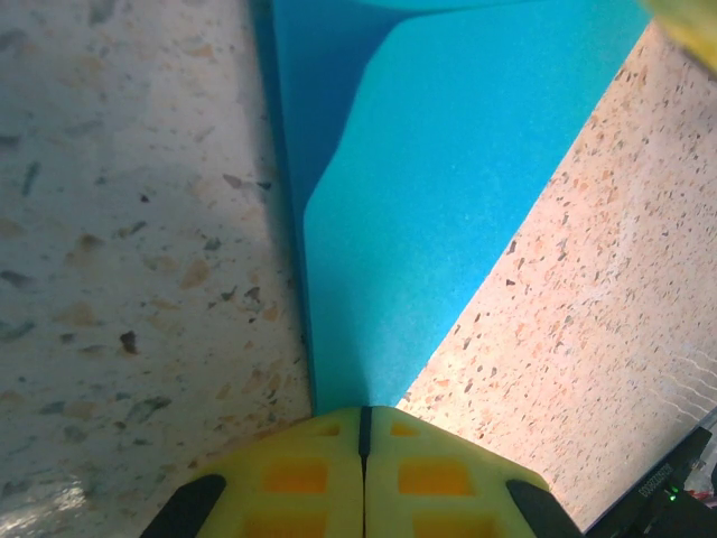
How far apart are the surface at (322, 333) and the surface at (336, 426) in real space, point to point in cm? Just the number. 1.8
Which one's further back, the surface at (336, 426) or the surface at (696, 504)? surface at (696, 504)
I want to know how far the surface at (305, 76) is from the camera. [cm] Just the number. 5.7
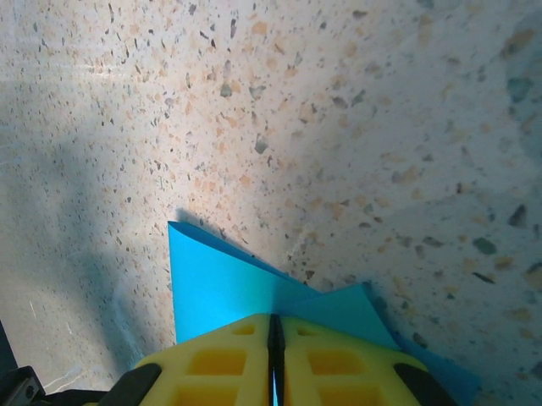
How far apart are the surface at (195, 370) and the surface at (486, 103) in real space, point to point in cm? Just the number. 7.0
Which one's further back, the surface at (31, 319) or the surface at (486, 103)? surface at (31, 319)
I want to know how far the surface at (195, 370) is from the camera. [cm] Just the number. 6.6
